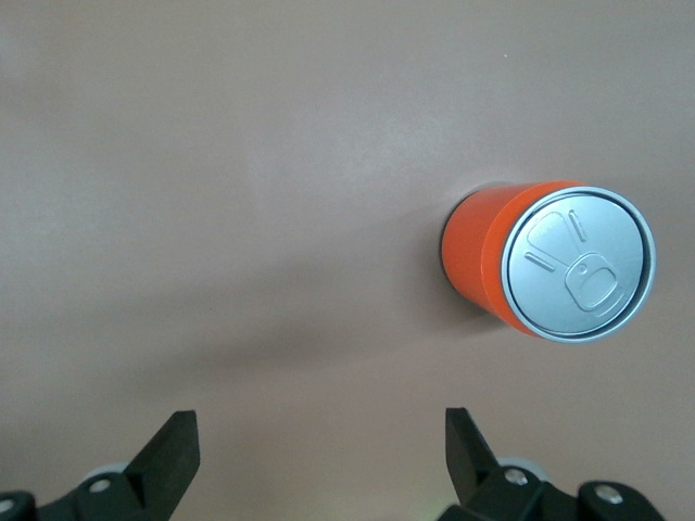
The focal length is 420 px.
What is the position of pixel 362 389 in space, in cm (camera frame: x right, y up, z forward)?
(1.9, -19.9, 65.7)

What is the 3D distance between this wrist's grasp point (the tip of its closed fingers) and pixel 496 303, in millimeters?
347

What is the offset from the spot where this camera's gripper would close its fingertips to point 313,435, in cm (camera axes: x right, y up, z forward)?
(-4.8, -21.6, 50.0)

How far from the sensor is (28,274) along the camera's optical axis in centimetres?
60.3

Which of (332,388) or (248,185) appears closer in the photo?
(248,185)

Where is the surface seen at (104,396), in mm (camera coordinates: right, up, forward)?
(-375, -206, 636)

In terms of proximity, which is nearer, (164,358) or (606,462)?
(164,358)

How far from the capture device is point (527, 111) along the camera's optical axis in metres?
0.608

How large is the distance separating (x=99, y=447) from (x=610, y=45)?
97.5 centimetres

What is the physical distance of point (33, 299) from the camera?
608mm

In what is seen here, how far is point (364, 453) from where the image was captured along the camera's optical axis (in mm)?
673

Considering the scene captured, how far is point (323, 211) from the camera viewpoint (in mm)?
615

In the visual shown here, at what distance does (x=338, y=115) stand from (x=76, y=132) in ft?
1.201

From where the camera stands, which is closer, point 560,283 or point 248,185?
point 560,283

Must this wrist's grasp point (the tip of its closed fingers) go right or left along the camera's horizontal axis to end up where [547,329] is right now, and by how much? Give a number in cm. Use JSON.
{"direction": "right", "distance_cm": 22.1}

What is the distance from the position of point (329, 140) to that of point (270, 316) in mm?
273

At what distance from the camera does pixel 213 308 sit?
2.058 ft

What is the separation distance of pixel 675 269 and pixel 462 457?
0.712 metres

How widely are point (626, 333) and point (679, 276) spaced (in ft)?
0.396

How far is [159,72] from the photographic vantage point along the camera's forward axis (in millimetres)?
575

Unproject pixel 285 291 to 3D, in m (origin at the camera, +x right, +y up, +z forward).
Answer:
(-0.097, -0.044, 0.629)

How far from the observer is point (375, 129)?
23.68 inches

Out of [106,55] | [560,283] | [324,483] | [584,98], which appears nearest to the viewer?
[560,283]

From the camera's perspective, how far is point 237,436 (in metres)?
0.658

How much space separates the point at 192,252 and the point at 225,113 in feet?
0.669

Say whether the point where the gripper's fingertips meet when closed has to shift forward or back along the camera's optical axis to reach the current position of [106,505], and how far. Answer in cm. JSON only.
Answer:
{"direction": "back", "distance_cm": 6.7}

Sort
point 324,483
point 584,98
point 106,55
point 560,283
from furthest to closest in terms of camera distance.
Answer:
point 324,483 > point 584,98 > point 106,55 > point 560,283
